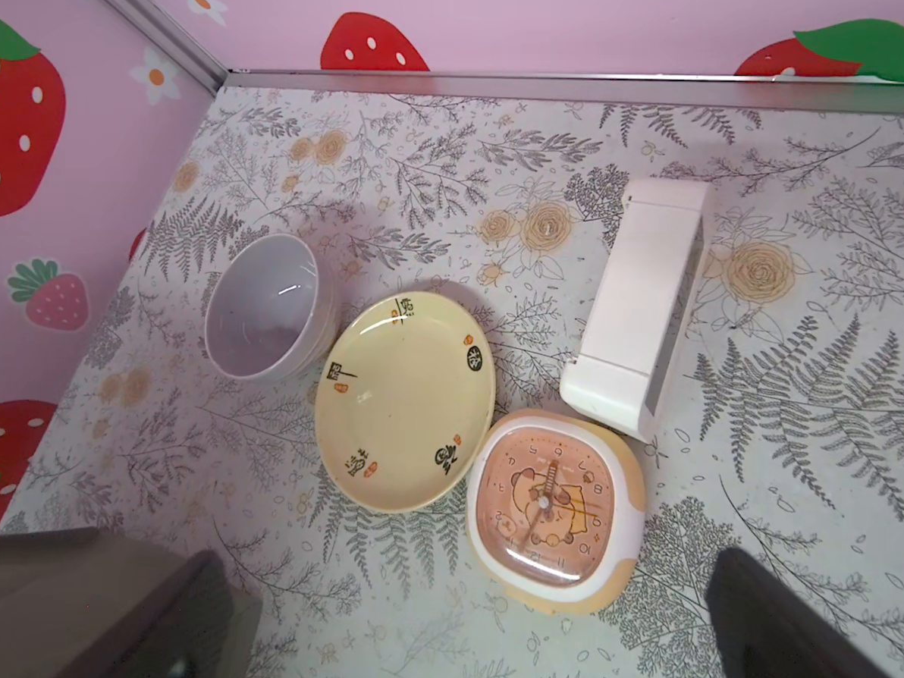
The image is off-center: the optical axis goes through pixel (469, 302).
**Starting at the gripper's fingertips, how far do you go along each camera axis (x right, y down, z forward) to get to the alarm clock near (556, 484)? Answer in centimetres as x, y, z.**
(5.1, 5.4, 20.6)

